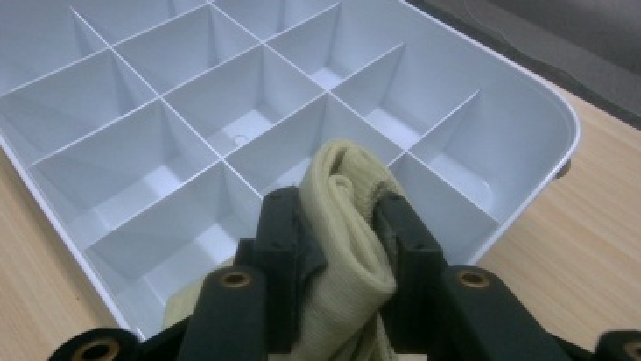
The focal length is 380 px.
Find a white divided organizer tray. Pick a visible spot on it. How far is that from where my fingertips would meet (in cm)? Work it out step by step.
Where the fingertips would meet: at (325, 214), depth ≈ 11.2 cm
White divided organizer tray: at (179, 102), depth ≈ 23.8 cm
Forward = object depth − fingertip depth = 23.8 − 11.2 = 12.6 cm
Right of the fingertips ≈ -8.1 cm
Down from the fingertips ≈ -6.3 cm
Distance = √(forward² + right² + down²) = √(12.6² + (-8.1)² + (-6.3)²) = 16.2 cm
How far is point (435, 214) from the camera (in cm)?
21.7
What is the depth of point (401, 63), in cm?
26.9
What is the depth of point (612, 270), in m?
0.237
